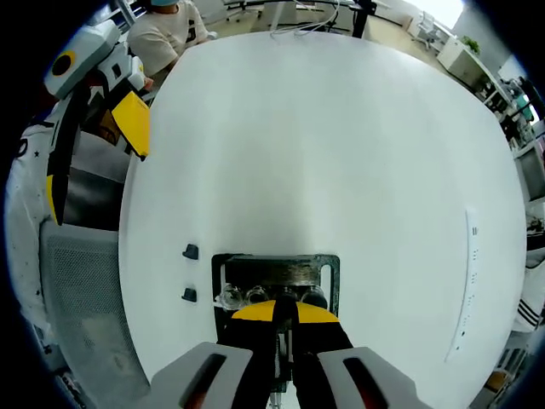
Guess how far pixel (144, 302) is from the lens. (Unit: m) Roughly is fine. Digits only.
0.18
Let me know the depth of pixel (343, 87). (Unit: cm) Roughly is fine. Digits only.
22
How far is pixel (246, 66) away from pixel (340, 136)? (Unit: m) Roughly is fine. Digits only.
0.22
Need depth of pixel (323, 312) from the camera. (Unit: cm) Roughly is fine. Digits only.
9
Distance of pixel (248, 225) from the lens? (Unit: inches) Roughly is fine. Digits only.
8
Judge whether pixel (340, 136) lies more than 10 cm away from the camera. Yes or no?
yes
